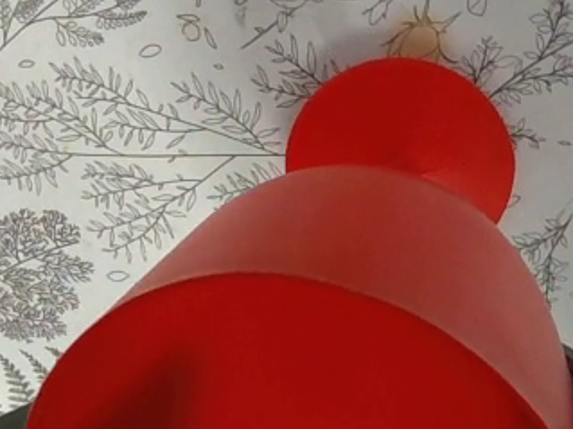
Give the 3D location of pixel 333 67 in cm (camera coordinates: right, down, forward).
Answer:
(1.5, -4.7, 23.1)

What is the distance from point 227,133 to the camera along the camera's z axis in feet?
0.815

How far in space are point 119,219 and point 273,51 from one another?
3.51 inches

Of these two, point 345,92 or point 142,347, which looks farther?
point 345,92

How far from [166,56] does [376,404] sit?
7.24 inches

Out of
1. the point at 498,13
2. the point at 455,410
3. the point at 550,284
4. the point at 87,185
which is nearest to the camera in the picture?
the point at 455,410

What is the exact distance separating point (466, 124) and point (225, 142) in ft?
0.279

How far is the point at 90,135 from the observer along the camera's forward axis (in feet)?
0.858

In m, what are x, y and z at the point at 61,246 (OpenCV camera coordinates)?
(-0.087, 0.013, 0.283)

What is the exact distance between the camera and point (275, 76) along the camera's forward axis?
0.237 metres

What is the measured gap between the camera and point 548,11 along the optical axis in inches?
8.19

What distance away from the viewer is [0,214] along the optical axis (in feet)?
0.933

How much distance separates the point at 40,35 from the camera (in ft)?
0.829

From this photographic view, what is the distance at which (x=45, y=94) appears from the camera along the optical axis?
0.854ft

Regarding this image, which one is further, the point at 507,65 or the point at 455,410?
the point at 507,65

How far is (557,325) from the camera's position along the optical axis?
0.242 meters

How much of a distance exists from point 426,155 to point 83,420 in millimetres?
146

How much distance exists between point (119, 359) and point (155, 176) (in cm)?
17.8

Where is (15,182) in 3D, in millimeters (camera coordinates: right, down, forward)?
(-102, -12, 277)

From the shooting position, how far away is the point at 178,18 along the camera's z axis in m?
0.238

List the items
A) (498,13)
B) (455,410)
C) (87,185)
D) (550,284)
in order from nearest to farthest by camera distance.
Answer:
(455,410) < (498,13) < (550,284) < (87,185)

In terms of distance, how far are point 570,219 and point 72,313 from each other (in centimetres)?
19.7
